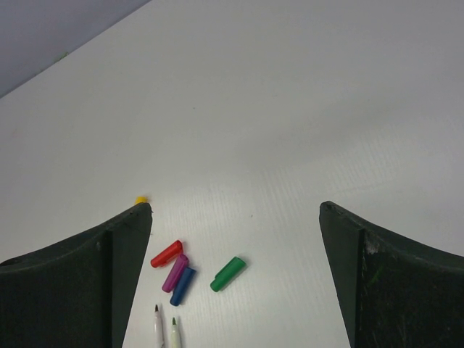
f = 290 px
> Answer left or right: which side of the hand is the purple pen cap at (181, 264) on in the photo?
Left
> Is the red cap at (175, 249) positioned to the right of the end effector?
No
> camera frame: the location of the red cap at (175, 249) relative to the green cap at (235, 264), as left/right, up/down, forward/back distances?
Left by 7 centimetres, then up by 1 centimetre, then forward by 3 centimetres
